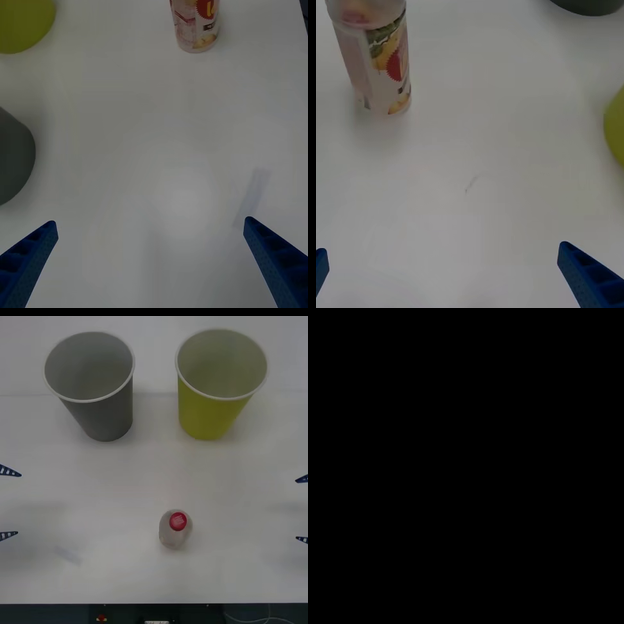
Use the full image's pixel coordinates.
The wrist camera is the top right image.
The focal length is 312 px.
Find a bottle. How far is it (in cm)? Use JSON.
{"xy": [370, 21], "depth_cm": 24.8}
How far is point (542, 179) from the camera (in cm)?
35.9
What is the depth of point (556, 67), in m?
0.429
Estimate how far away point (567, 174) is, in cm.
36.3
